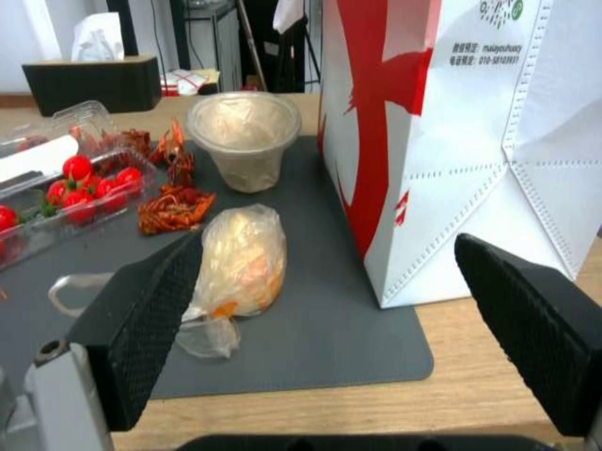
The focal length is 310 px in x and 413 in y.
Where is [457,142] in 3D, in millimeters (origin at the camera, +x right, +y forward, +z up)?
(113, 218, 46)

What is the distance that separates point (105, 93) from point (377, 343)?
683 mm

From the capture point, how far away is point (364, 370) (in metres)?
0.229

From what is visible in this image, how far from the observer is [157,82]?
0.706m

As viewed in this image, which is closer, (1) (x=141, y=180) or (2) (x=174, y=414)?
(2) (x=174, y=414)

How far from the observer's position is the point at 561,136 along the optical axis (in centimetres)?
22.7

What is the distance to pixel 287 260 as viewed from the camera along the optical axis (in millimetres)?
318

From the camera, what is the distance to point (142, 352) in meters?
0.082

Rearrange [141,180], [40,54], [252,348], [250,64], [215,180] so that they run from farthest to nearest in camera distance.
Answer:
[250,64]
[40,54]
[215,180]
[141,180]
[252,348]

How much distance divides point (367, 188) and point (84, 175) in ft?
1.148

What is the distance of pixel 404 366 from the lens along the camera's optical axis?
23.1 cm

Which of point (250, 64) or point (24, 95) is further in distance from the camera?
point (250, 64)

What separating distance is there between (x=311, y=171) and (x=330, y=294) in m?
0.203

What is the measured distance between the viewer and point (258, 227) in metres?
0.262

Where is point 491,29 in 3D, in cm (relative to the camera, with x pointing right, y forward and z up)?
(12.1, 19.1, 9.4)

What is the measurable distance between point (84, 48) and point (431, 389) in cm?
79.9

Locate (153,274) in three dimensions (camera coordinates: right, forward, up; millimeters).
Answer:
(-45, 91, -11)

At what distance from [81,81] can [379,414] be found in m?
0.734

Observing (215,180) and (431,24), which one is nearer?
(431,24)

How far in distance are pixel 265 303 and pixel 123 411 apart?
19.0cm

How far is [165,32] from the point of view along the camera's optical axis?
1.200 m

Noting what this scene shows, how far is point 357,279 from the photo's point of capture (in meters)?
0.297

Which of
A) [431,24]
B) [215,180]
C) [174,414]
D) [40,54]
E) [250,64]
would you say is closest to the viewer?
[431,24]
